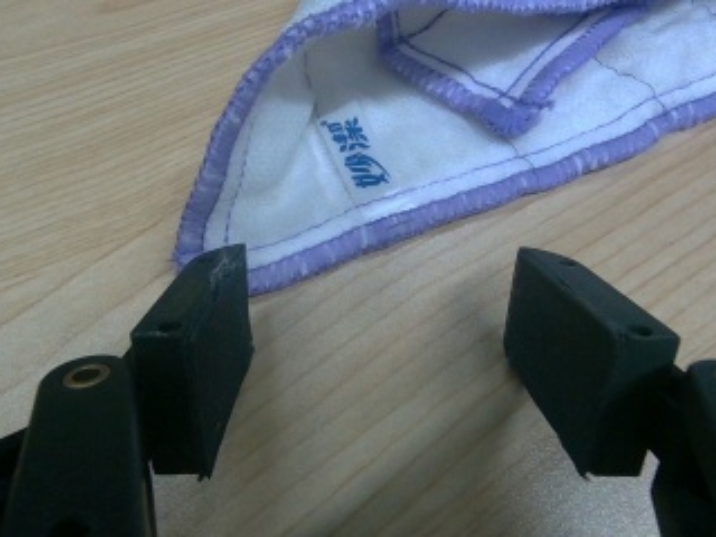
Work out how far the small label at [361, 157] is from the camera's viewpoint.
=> 4.9 in.
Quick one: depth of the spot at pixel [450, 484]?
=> 3.7 in.
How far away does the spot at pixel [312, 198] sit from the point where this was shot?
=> 4.7 in.
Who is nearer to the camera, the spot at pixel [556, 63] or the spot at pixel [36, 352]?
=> The spot at pixel [36, 352].
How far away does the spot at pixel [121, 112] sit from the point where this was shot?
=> 5.4 in.
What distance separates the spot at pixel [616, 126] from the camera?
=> 5.4 in.
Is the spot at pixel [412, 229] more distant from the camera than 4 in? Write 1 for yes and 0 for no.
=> 1
